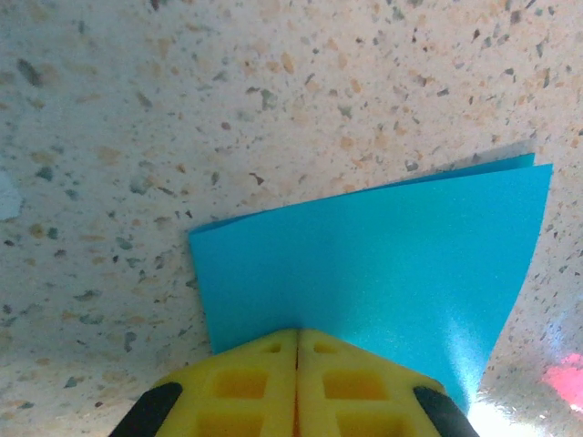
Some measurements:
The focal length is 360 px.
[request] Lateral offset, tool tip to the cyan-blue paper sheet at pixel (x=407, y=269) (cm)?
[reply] 3.0 centimeters to the right
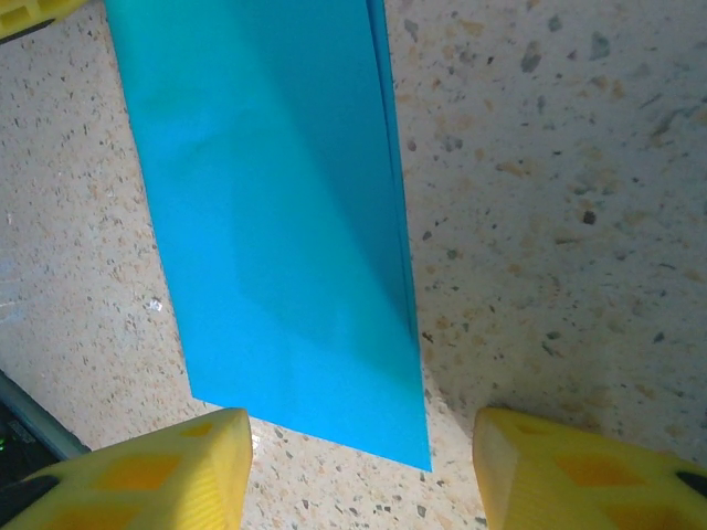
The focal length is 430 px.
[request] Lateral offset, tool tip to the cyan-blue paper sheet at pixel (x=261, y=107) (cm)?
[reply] 2.5 centimeters to the left
